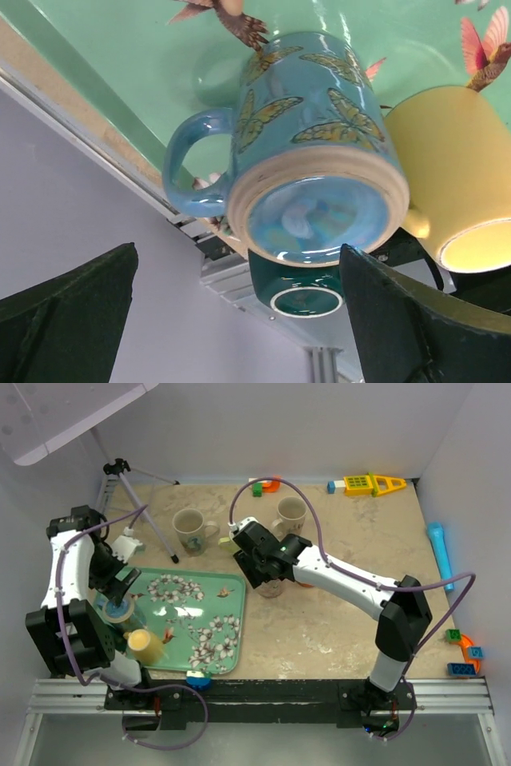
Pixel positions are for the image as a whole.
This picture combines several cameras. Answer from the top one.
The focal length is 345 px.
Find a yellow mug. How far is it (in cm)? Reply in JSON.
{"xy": [464, 177], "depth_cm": 18.5}
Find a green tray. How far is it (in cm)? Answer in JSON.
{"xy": [407, 49], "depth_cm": 21.2}
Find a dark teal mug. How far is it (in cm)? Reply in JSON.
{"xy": [300, 291], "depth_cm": 21.1}
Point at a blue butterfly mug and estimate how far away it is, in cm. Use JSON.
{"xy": [312, 152], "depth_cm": 13.3}
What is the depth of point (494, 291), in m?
0.245
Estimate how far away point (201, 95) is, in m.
0.240
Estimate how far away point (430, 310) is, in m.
0.077
